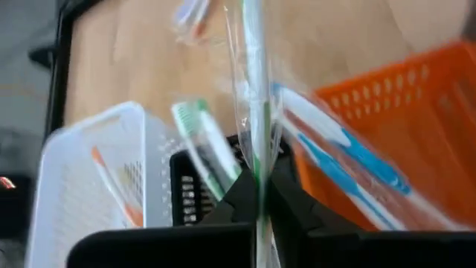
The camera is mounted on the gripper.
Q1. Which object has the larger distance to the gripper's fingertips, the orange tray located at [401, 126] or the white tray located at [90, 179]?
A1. the white tray

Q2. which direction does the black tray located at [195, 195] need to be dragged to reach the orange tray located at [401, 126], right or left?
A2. right

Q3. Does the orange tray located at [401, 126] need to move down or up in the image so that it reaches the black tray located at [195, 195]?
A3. down

